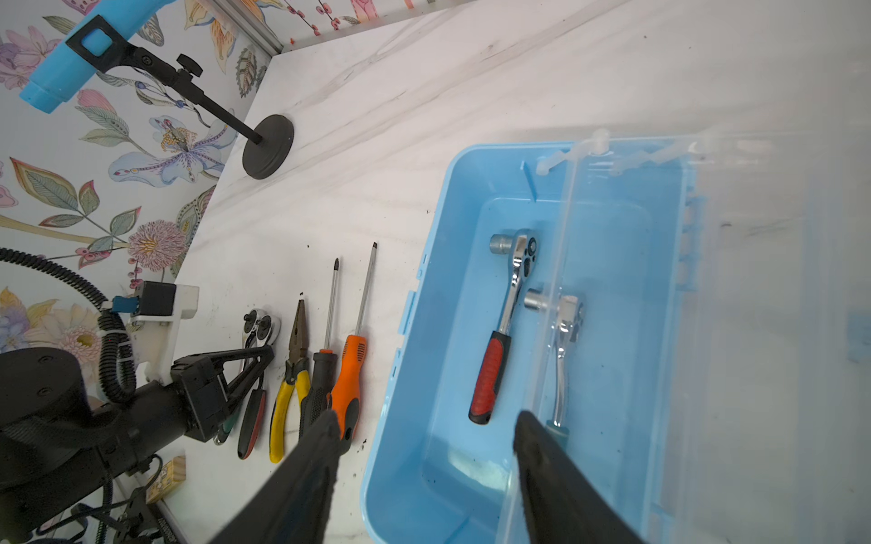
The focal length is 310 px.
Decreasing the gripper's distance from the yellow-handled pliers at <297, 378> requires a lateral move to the left.
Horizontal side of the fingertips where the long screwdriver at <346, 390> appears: left
